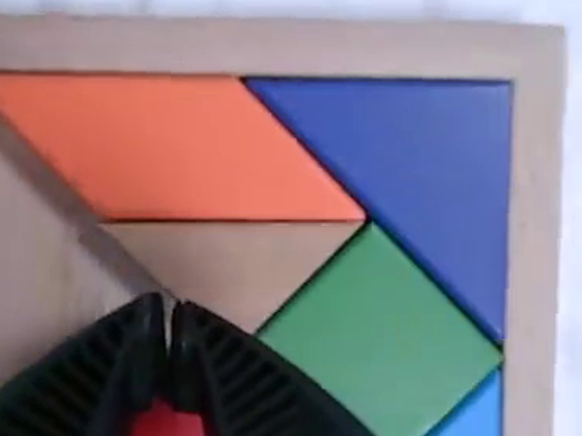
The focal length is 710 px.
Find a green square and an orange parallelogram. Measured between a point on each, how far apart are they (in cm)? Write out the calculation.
Green square: pixel (378, 333), depth ~ 13.8 cm
Orange parallelogram: pixel (163, 143), depth ~ 13.6 cm
Gap across the image ~ 5.6 cm
Depth gap = 13.8 - 13.6 = 0.2 cm
Distance = sqrt(gap across the image**2 + depth gap**2) = sqrt(5.6**2 + 0.2**2) = 5.6 cm
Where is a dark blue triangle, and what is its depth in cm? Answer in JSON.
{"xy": [416, 174], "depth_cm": 13.7}
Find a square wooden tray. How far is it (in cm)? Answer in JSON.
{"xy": [228, 36], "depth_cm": 13.9}
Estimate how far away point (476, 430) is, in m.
0.140
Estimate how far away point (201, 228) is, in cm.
13.7
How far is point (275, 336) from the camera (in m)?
0.137
